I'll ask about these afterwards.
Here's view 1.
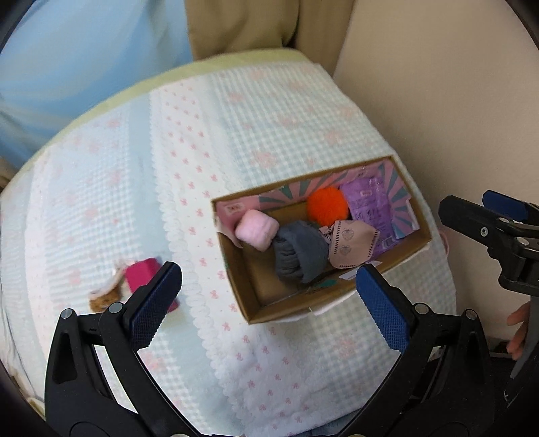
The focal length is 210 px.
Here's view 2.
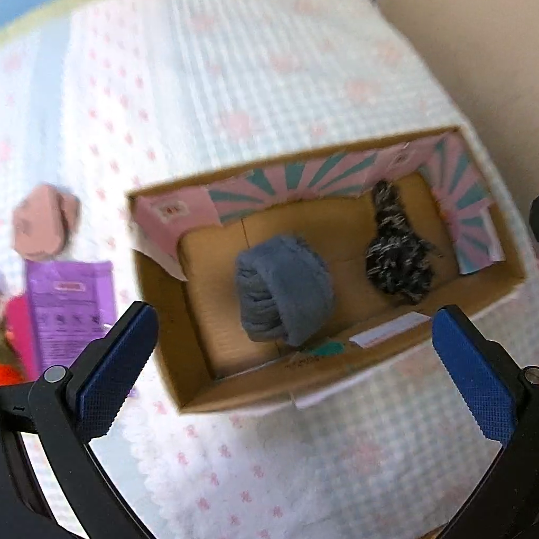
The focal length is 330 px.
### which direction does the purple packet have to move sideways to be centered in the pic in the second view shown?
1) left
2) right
2

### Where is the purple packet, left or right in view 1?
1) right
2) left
1

